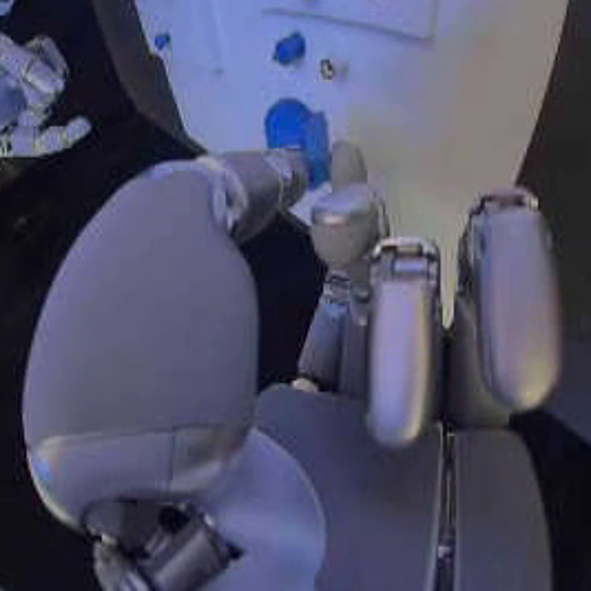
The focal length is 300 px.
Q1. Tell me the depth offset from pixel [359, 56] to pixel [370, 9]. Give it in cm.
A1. -2.8

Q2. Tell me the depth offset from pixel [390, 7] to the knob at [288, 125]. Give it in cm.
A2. 9.5

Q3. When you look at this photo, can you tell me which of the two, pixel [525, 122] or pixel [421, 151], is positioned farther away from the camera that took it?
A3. pixel [421, 151]

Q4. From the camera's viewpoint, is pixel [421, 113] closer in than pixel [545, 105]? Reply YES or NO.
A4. NO

